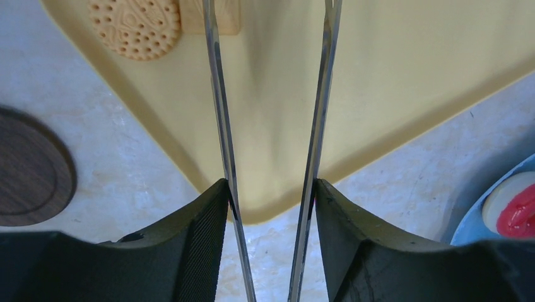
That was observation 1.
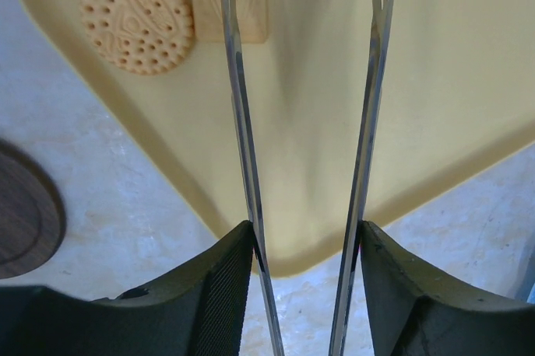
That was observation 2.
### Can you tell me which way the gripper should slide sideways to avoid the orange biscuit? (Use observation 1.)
right

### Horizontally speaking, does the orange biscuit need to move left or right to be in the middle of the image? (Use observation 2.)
right

